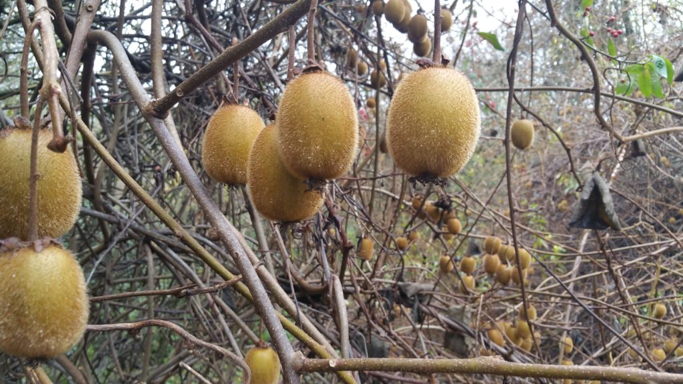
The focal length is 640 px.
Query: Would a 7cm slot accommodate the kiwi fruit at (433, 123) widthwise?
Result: Yes.
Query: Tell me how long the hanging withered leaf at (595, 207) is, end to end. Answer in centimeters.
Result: Estimated 5.7cm.
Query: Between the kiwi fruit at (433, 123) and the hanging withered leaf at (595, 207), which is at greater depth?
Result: It's the hanging withered leaf.
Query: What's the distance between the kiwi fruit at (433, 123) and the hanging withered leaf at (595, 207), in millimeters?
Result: It comes to 365mm.
